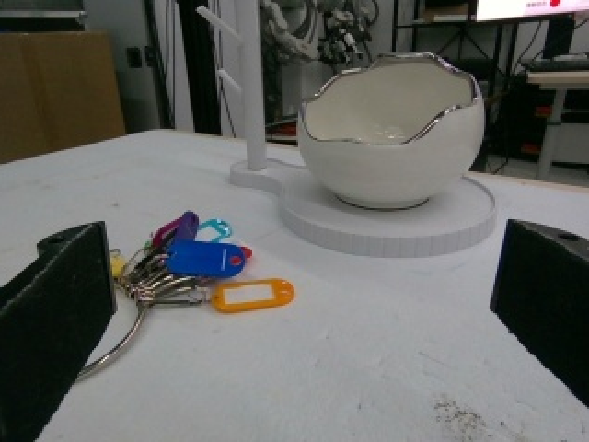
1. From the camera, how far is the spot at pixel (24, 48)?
Approximately 62.6 in.
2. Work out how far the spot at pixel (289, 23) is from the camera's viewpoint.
Roughly 109.2 in.
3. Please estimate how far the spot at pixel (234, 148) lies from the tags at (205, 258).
About 14.0 in.
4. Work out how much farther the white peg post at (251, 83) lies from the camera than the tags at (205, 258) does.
Approximately 6.0 in.
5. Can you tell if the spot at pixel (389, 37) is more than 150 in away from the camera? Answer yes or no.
No.
